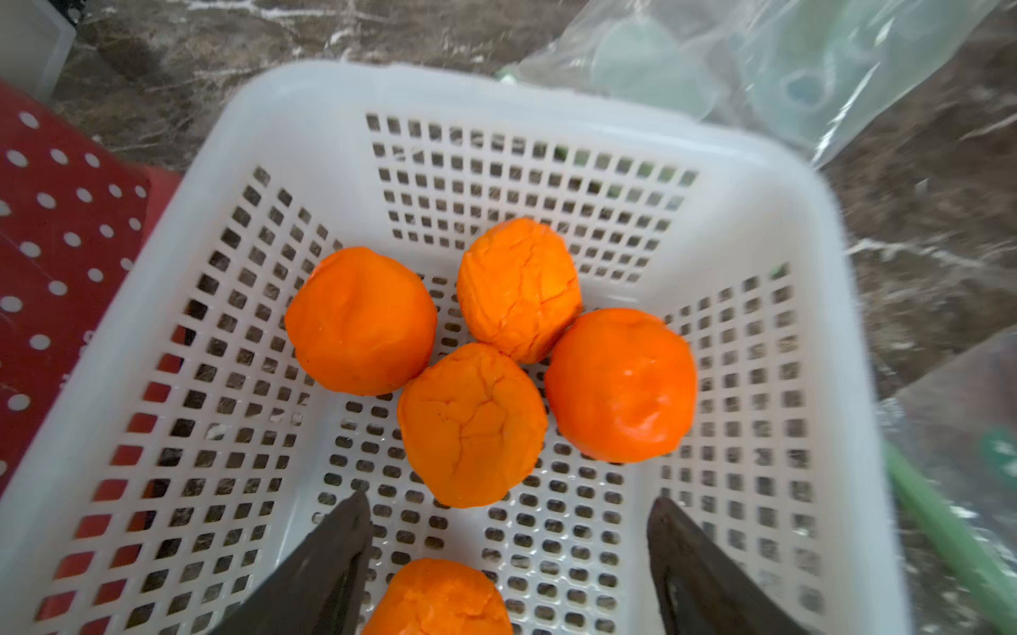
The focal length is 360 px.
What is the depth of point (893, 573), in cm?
10.7
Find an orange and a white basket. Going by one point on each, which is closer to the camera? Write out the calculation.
Orange: pixel (619, 380), depth ≈ 15.5 cm
White basket: pixel (390, 160), depth ≈ 18.7 cm
Compare the depths: 15.5 < 18.7
Closer: orange
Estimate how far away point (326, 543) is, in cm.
7.6
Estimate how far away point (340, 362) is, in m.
0.16
